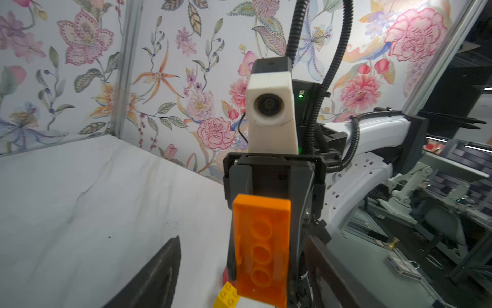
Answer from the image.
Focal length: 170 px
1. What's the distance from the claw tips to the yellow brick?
10.3 in
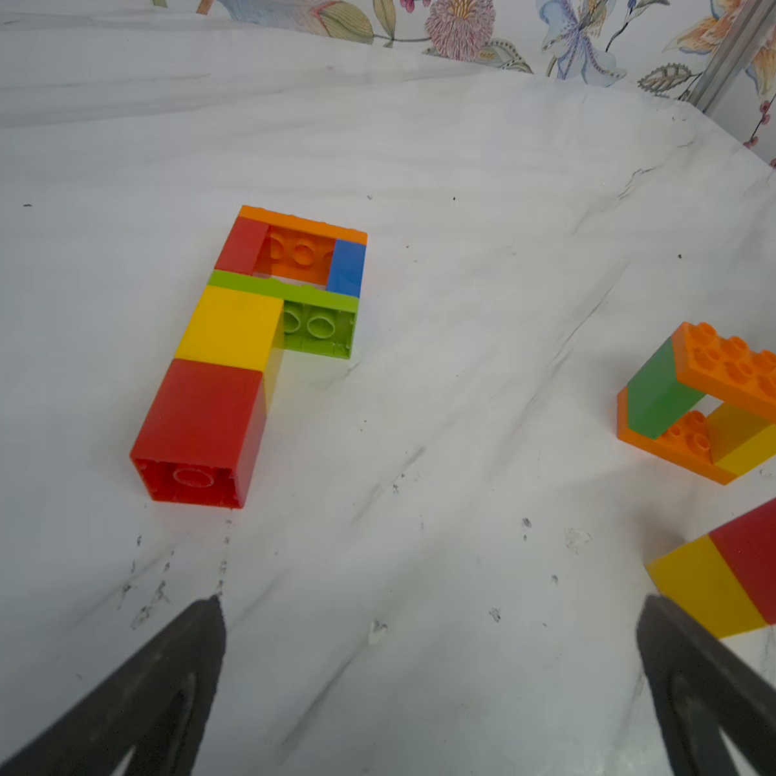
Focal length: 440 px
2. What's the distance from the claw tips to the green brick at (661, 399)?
6.2 in
